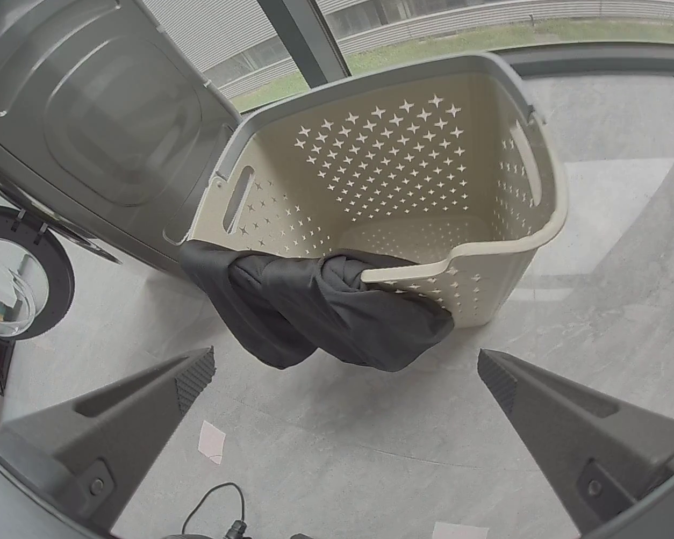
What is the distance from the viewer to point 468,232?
52.1cm

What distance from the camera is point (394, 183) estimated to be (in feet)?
1.590

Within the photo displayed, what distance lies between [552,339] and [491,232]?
218 mm

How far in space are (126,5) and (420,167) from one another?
0.617 meters

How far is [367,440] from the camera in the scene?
0.474m

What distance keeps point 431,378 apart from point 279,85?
103.7 cm

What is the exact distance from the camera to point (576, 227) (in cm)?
43.4

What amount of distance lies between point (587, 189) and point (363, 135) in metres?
0.489

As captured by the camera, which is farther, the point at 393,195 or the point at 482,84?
the point at 393,195

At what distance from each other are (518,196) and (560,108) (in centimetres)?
55.1

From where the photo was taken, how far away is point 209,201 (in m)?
0.337

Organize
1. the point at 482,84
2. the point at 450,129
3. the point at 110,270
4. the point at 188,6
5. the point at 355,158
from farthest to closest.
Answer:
the point at 110,270
the point at 188,6
the point at 355,158
the point at 450,129
the point at 482,84

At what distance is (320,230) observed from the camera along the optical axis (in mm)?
569

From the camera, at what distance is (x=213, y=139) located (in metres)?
0.525

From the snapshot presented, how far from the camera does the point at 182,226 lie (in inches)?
19.64

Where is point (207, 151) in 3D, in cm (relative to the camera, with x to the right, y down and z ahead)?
(-27.6, -23.9, 52.2)

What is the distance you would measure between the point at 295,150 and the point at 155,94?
295mm

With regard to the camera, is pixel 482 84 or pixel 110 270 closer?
pixel 482 84

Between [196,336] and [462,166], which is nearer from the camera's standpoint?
[462,166]

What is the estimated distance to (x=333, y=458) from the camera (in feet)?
1.590

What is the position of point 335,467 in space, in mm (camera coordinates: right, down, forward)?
(-4, 368, 477)

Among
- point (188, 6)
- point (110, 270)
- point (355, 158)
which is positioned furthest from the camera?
point (110, 270)

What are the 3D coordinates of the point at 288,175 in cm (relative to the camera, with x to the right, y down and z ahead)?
(-8.4, -15.9, 45.7)
